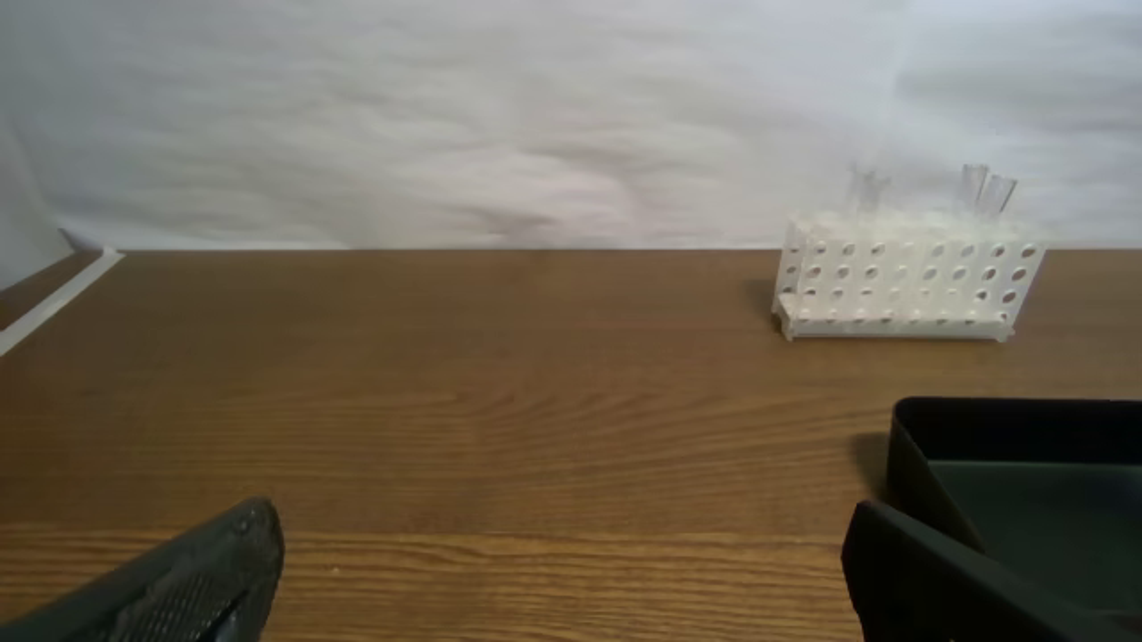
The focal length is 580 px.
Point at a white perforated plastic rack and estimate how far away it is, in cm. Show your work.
Location: (894, 275)
Edges: (908, 335), (909, 212)
Span in the image = sqrt((909 - 908)^2 + (335 - 212)^2) = 123 px
Actual span: about 9.7 cm
Depth = focal length * actual span / span in the image = 580 * 9.7 / 123 = 45.7 cm
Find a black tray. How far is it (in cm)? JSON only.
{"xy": [1012, 469], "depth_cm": 33.8}
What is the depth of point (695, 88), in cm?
56.1
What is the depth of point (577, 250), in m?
0.65
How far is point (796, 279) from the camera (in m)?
0.46
